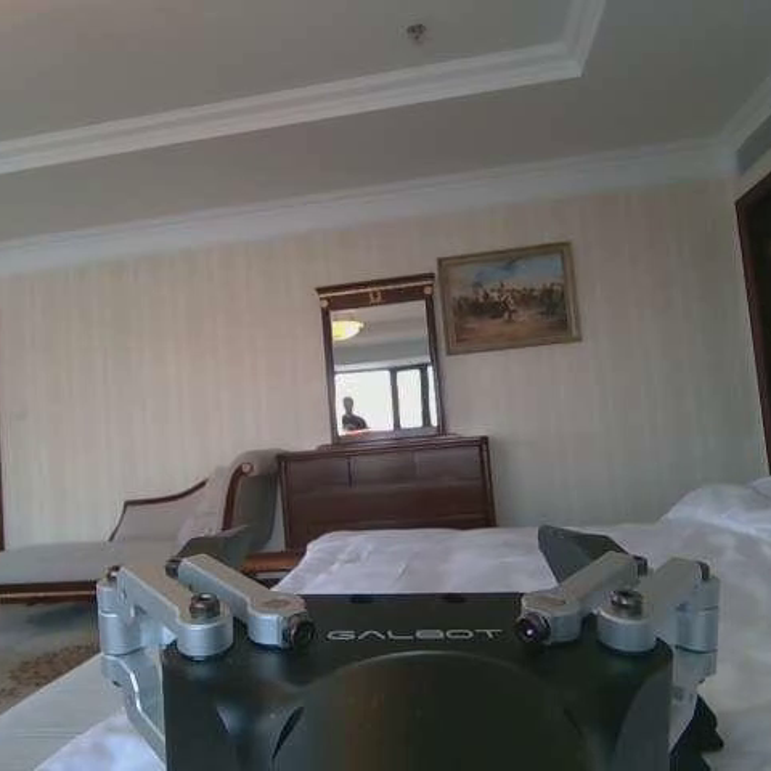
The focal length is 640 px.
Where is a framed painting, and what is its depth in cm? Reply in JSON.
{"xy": [509, 297], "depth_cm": 375.4}
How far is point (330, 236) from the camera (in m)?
3.961
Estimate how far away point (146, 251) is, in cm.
414.6
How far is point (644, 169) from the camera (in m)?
3.677
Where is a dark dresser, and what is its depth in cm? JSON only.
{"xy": [407, 482], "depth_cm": 333.8}
